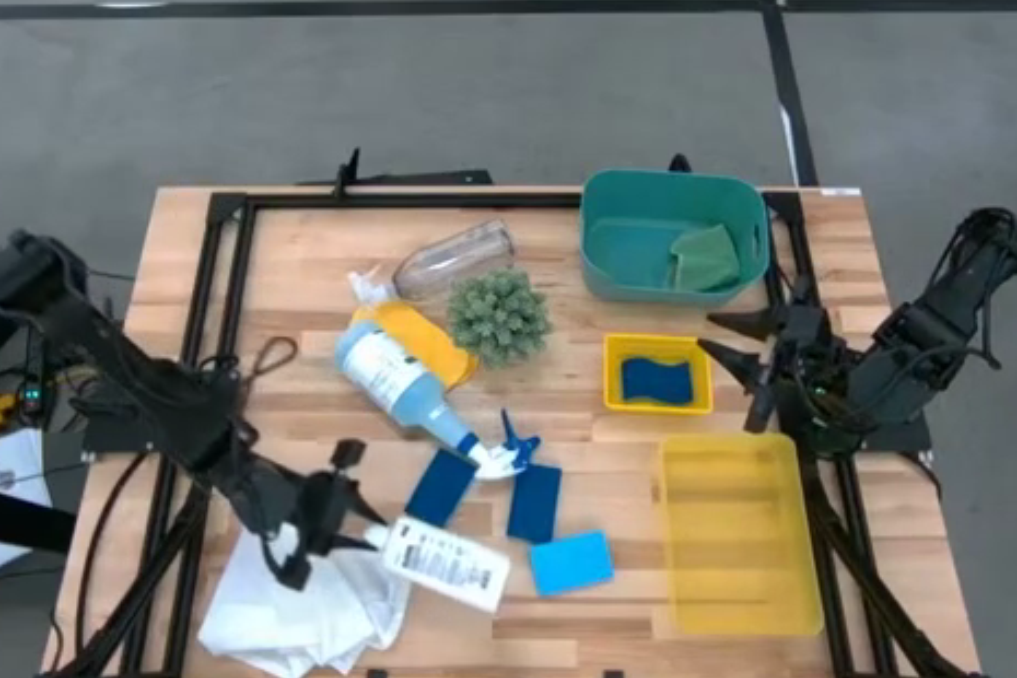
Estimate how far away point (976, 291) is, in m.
0.726
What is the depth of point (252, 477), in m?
0.701
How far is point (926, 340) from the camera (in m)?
0.692
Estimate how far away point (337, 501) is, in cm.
76.0
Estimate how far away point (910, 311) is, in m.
0.701
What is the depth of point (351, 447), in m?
0.836
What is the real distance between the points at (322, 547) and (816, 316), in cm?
59.5
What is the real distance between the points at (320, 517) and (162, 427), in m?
0.191
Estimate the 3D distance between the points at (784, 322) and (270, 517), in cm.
58.0
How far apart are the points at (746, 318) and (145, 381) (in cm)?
65.1
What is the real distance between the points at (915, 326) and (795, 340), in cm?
12.5
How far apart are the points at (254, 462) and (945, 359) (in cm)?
71.3
